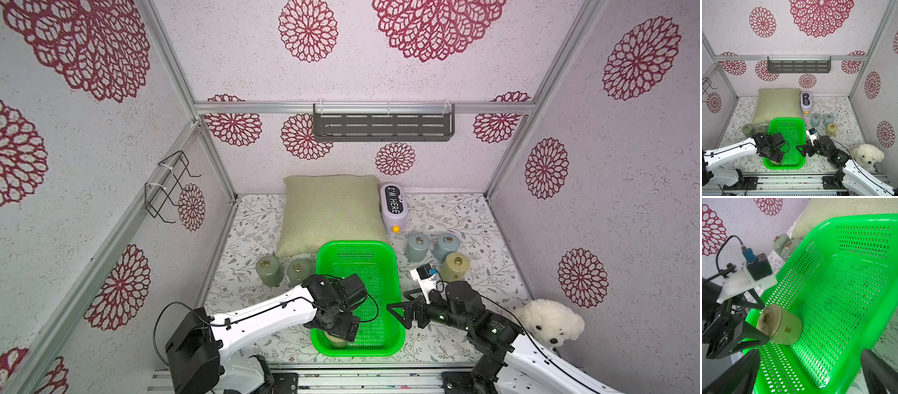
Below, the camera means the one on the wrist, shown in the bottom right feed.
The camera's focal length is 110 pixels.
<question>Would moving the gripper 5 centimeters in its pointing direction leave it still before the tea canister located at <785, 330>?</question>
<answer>yes</answer>
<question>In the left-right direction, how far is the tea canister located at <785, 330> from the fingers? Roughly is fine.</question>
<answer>0.06 meters to the left to line up with the tea canister located at <785, 330>.</answer>
